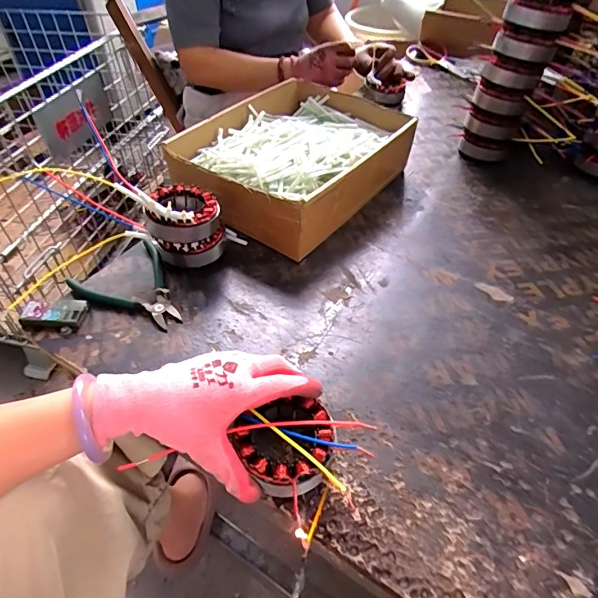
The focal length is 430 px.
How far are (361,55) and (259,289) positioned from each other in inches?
25.40

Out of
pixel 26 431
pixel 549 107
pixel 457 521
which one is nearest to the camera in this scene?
pixel 26 431

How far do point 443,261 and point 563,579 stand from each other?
1.179 feet

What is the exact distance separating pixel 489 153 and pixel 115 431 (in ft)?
2.302

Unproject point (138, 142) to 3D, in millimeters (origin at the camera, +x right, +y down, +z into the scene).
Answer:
(-480, -467, 1295)

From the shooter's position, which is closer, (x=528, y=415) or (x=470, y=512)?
(x=470, y=512)

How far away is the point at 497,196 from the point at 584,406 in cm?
37.3

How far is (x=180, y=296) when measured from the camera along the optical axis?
518 millimetres

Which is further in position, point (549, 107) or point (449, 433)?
point (549, 107)

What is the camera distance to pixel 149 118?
1309 mm

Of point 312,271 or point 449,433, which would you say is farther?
point 312,271

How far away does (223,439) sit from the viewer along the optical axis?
33.9 cm

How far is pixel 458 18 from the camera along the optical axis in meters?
1.001

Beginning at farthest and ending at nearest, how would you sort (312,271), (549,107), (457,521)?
(549,107)
(312,271)
(457,521)

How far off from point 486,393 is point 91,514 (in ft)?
1.267

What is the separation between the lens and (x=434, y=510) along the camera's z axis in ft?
1.180

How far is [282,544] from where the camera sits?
2.668 ft

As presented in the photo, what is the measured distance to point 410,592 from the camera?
0.317 metres

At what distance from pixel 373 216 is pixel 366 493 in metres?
0.396

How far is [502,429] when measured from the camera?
41.3 cm

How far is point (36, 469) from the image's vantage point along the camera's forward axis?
31.7 centimetres

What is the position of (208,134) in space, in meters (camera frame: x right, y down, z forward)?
(-0.134, -0.243, 0.642)

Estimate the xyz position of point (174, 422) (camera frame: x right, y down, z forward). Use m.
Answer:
(-0.095, 0.095, 0.329)
